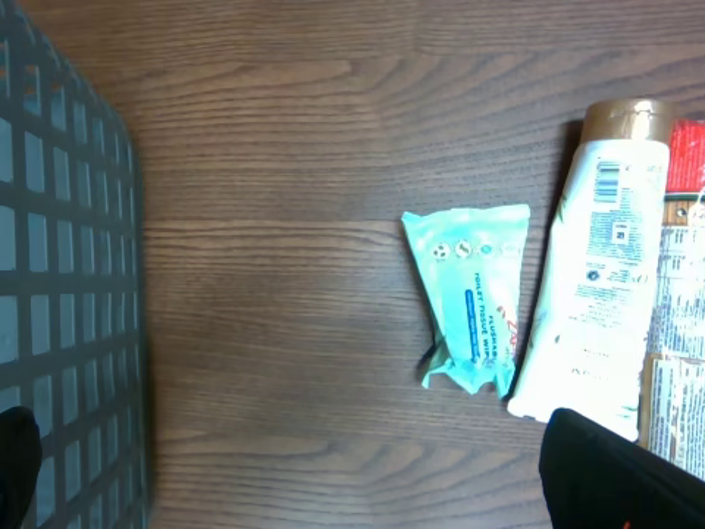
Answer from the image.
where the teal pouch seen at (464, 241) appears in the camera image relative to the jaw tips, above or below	above
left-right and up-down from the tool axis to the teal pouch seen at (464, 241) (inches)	4.8 to the right / 2.1 down
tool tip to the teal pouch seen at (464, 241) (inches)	10.3
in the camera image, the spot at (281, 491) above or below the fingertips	below
